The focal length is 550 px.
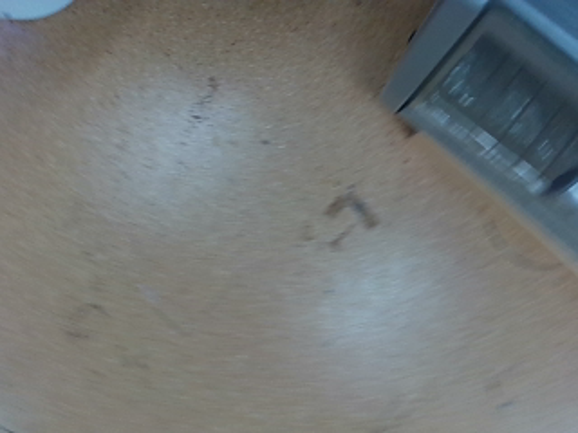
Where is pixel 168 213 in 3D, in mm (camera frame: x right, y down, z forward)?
(-118, 0, 508)

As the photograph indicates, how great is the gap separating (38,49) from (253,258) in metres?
0.27

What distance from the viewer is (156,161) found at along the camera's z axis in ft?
1.66

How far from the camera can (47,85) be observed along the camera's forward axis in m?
0.51

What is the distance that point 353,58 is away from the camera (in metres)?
0.49

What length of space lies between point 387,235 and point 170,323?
0.22 metres

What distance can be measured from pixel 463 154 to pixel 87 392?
0.40m

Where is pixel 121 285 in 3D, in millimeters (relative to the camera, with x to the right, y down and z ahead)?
(-163, 67, 514)

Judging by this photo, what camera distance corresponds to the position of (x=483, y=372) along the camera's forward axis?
50.8cm

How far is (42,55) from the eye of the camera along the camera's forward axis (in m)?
0.51

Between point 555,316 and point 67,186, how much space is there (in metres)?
0.46

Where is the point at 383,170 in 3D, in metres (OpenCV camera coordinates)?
(0.078, -0.040, 0.500)

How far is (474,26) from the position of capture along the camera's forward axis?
0.895 feet

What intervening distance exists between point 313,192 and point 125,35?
0.22 meters

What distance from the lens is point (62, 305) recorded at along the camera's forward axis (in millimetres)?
516

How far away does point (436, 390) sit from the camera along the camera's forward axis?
0.51m

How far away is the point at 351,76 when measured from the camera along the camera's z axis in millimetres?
495

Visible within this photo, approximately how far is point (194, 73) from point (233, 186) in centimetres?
10.8
